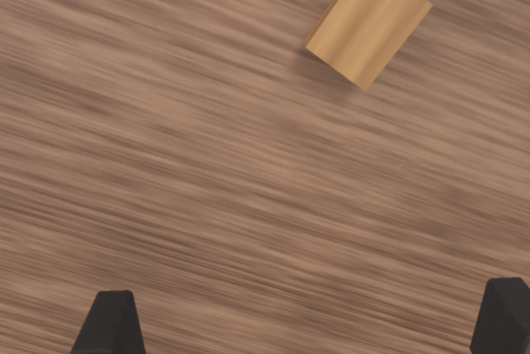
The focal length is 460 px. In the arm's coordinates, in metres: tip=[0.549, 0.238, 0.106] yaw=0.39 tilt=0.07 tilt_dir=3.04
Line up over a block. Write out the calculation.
Block: pixel (365, 27)
Going straight down, the gripper lands at: (301, 182)
Offset right in the image ≈ 0.018 m
Offset up in the image ≈ 0.061 m
Image right, in the arm's axes = (cos(yaw), sin(yaw)) = (cos(0.39), sin(0.39)) = (0.925, 0.380)
Image up, in the arm's axes = (-sin(yaw), cos(yaw)) = (-0.380, 0.925)
Move = offset right · image right + offset up · image up = 0.018 · (0.925, 0.380) + 0.061 · (-0.380, 0.925) = (-0.007, 0.063) m
Goal = tip + move = (0.549, 0.238) + (-0.007, 0.063) = (0.542, 0.301) m
Distance to move = √((-0.007)² + 0.063²) = 0.063 m
Lined up to begin with (within 0.02 m)? 0.063 ≥ 0.02, so no
